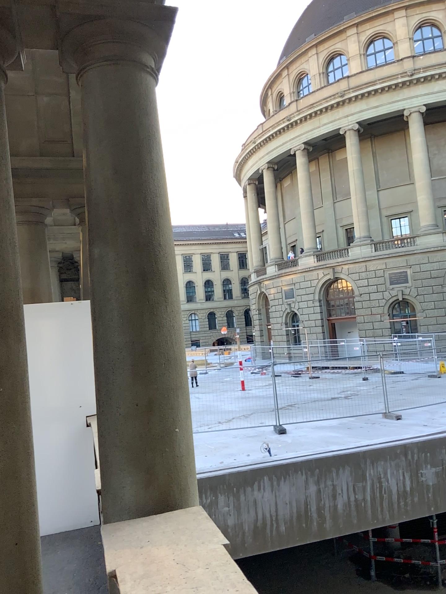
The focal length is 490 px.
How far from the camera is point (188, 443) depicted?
2094 millimetres

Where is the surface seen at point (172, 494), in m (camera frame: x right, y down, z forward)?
(-0.20, 0.83, 2.01)

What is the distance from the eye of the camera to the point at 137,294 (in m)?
2.07

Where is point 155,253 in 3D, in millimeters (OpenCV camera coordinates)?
(-289, -164, 2146)

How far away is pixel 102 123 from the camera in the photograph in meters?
2.15

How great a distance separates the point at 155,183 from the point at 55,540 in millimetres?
3487

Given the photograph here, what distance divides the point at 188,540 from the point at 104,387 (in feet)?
2.35

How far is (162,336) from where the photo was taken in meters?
2.09

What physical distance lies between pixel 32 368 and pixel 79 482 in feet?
3.79

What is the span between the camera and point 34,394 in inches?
182

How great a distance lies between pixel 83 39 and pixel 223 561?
2124mm

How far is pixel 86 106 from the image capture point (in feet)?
7.30

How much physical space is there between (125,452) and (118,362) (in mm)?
370

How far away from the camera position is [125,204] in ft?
6.87

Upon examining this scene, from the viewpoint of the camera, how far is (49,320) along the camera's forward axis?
4801mm

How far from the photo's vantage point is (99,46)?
2156 mm

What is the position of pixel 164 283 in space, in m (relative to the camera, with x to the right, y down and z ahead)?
(-0.25, -0.03, 2.15)

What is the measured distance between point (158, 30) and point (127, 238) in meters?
0.98
